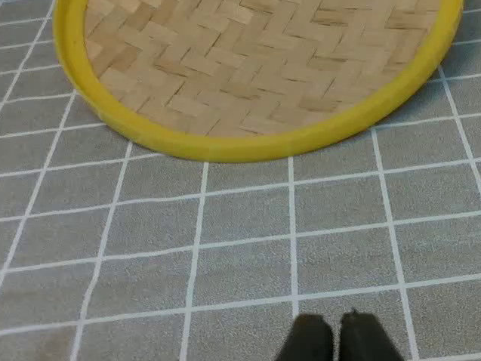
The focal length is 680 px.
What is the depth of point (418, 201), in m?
0.341
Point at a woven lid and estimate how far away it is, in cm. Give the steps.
Location: (262, 10)
Endpoints: (84, 25), (431, 25)
Apparent size = 431 - 84 = 347 px
Physical size: about 22.7 cm
Distance from the camera = focal length * physical size / apparent size = 680 * 22.7 / 347 = 44.5 cm
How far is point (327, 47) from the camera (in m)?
0.431
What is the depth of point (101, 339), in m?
0.298
